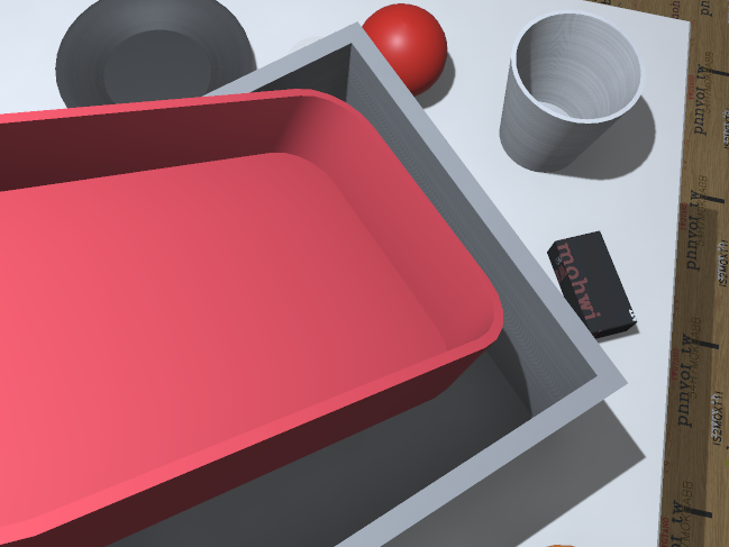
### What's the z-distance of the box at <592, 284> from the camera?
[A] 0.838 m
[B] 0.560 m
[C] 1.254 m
[B]

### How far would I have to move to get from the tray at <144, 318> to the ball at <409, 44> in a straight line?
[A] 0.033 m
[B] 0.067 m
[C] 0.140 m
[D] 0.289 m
[D]

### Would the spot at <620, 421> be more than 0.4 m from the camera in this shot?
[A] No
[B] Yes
[B]

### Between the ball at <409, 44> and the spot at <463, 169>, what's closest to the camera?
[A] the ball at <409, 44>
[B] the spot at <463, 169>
[B]

